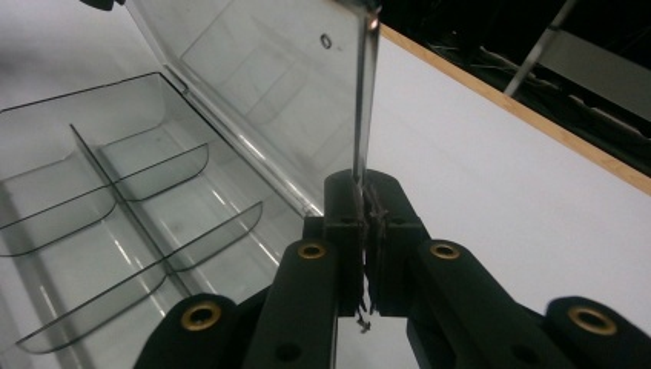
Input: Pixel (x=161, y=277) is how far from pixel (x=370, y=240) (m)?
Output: Approx. 0.140 metres
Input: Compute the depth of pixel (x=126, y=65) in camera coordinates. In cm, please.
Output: Approx. 29.7 centimetres
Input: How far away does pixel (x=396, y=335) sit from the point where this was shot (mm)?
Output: Approx. 183 millimetres
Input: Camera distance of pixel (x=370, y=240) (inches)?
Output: Approx. 3.2 inches
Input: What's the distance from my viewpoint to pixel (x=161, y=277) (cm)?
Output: Approx. 17.6 centimetres
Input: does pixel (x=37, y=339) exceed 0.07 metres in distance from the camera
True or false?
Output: True
